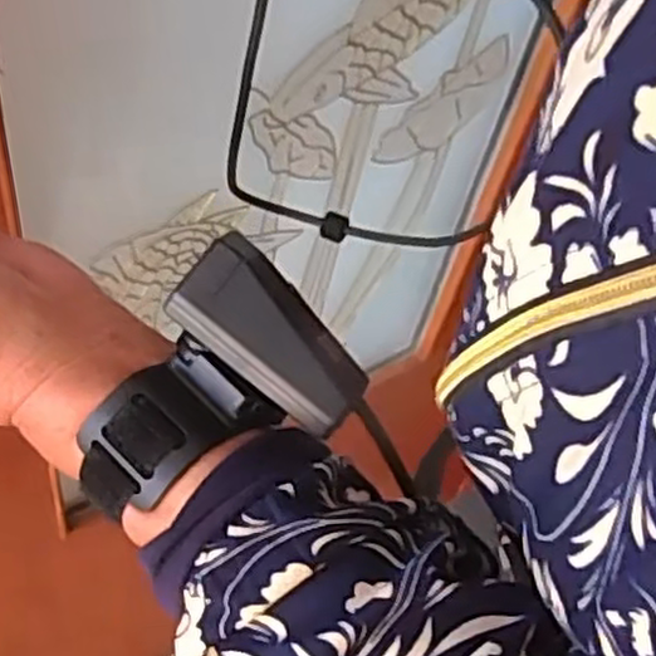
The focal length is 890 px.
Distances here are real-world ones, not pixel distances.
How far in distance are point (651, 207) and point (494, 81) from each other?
1.612ft

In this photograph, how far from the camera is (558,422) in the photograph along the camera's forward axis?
0.222m

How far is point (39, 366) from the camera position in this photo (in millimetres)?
284

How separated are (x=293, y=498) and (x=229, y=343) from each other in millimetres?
57

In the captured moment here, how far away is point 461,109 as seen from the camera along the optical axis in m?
0.681

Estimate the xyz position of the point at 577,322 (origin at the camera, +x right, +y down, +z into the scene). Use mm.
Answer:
(55, 0, 214)

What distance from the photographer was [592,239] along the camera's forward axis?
21.9cm

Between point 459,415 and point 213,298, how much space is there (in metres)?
0.085

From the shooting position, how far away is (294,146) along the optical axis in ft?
1.957

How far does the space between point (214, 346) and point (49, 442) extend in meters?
0.064

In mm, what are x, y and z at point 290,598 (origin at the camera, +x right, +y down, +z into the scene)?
(-11, 78, 247)

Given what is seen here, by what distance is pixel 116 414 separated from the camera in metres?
0.274

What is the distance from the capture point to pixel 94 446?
27.5cm

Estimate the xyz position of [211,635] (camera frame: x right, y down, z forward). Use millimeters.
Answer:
(-35, 92, 253)

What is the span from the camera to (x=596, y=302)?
0.688 feet

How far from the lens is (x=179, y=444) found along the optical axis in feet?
0.892

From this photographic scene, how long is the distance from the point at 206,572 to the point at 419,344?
0.668m
